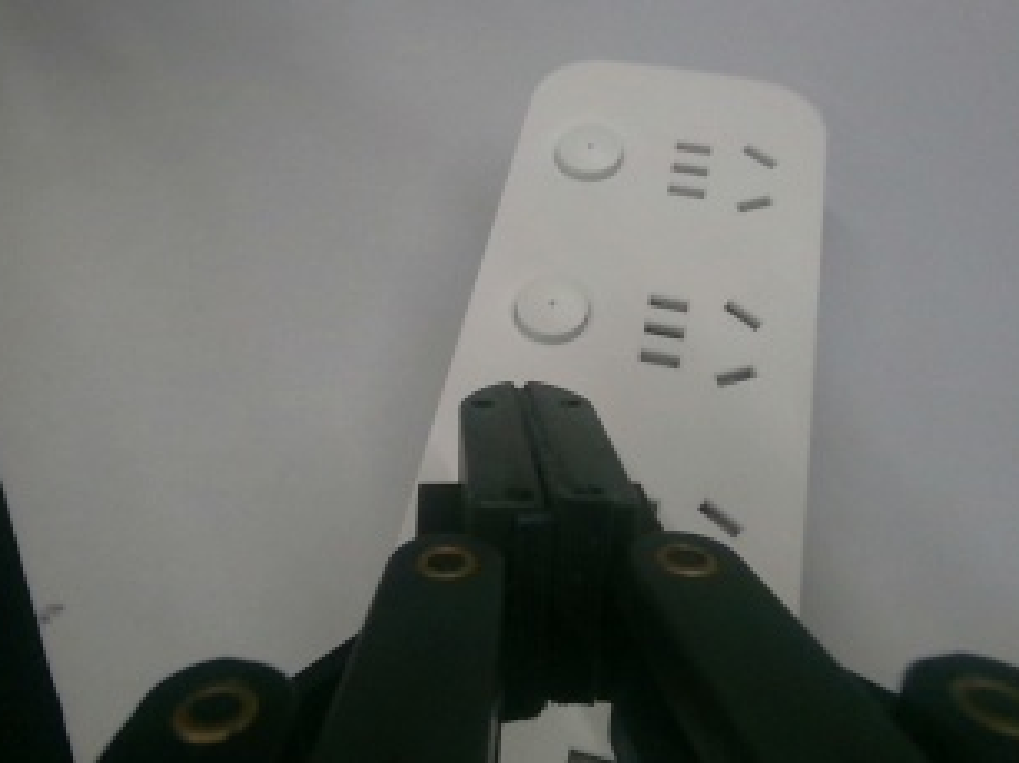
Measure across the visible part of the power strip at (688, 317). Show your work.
Real size: about 6.6 cm
Opposite edges: (486, 256), (810, 354)
Apparent size = sqrt((810 - 486)^2 + (354 - 256)^2) = 338 px
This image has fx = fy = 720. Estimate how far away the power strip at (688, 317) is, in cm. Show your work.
Distance = focal length * real size / apparent size = 720 * 6.6 / 338 = 14.1 cm
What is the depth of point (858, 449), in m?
0.161
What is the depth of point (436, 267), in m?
0.191
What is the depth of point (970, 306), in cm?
17.6
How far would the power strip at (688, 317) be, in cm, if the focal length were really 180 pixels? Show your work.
Distance = focal length * real size / apparent size = 180 * 6.6 / 338 = 3.5 cm
